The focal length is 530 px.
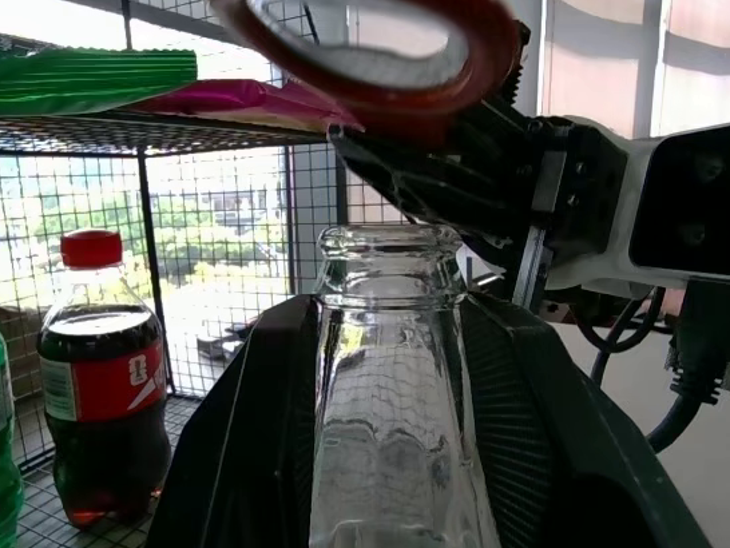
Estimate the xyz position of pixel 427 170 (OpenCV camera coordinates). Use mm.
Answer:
(16, -27, 137)

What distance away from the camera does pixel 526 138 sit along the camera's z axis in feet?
0.528

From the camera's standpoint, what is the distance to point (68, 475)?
0.925ft

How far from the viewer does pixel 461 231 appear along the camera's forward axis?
171 mm

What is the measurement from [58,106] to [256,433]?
4.73 inches

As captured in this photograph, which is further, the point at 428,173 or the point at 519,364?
the point at 428,173

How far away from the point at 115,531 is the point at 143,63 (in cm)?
25.2

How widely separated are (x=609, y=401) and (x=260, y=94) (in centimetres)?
17.5

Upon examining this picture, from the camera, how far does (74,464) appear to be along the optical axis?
0.279m

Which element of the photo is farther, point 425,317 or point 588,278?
point 588,278

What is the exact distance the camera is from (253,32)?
78mm

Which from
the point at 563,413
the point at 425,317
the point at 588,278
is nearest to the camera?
the point at 563,413

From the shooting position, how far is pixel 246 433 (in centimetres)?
6.0

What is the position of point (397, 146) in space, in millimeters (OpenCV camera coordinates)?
(8, -31, 128)

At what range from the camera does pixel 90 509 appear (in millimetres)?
287

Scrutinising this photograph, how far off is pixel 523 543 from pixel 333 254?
0.169 feet

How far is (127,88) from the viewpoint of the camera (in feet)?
0.495

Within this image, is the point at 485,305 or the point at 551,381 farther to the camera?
the point at 485,305

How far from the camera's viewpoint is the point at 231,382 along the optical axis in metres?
0.070

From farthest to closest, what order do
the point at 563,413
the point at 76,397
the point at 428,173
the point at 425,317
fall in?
the point at 76,397, the point at 428,173, the point at 425,317, the point at 563,413

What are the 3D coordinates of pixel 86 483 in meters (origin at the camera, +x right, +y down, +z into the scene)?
(-0.152, 0.115, 0.281)

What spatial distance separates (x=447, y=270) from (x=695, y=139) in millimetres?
96

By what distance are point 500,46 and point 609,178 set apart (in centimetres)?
10.0
